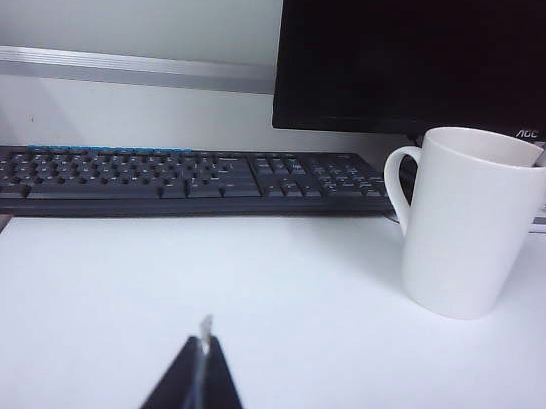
| width of the cup at (x=465, y=225) in scene | 104 mm |
| the cup at (x=465, y=225)/the black keyboard at (x=162, y=179) farther from lens | The black keyboard |
